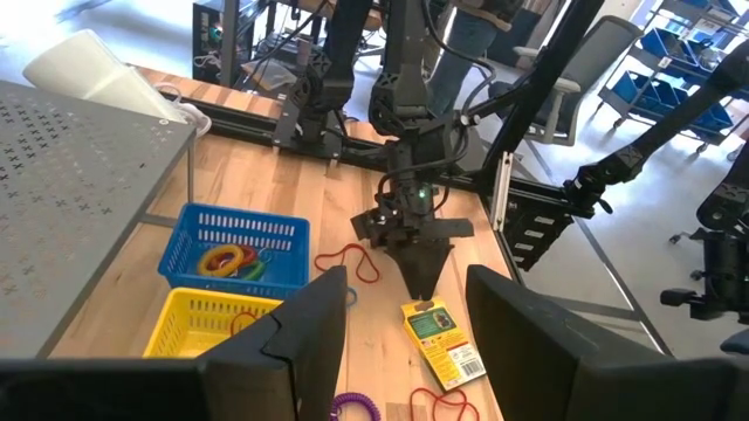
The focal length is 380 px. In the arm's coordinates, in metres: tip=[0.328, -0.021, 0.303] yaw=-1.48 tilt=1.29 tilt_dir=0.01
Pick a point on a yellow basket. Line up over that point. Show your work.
Yellow basket: pixel (199, 311)
Going straight down, the gripper lands: below the picture
Gap right in the picture ≈ -0.124 m
Gap up in the picture ≈ 0.172 m
Picture right, in the arm's axes = (cos(yaw), sin(yaw)) = (cos(-1.48), sin(-1.48)) = (0.091, -0.996)
Picture up, in the arm's axes = (-sin(yaw), cos(yaw)) = (0.996, 0.091)
Move = gap right * picture right + gap up * picture up = -0.124 * (0.091, -0.996) + 0.172 * (0.996, 0.091) = (0.160, 0.139) m
Target = tip + move = (0.328, -0.021) + (0.160, 0.139) = (0.488, 0.118) m
Length of the move = sqrt(0.160^2 + 0.139^2) = 0.212 m
Already lined up (within 0.02 m)? 0.212 >= 0.02, so no
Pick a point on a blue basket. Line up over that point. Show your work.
Blue basket: pixel (212, 226)
Going straight down, the gripper lands: below the picture
Gap right in the picture ≈ -0.154 m
Gap up in the picture ≈ 0.296 m
Picture right, in the arm's axes = (cos(yaw), sin(yaw)) = (cos(-1.48), sin(-1.48)) = (0.091, -0.996)
Picture up, in the arm's axes = (-sin(yaw), cos(yaw)) = (0.996, 0.091)
Move = gap right * picture right + gap up * picture up = -0.154 * (0.091, -0.996) + 0.296 * (0.996, 0.091) = (0.281, 0.180) m
Target = tip + move = (0.328, -0.021) + (0.281, 0.180) = (0.609, 0.159) m
Length of the move = sqrt(0.281^2 + 0.180^2) = 0.334 m
Already lined up (within 0.02 m)? 0.334 >= 0.02, so no
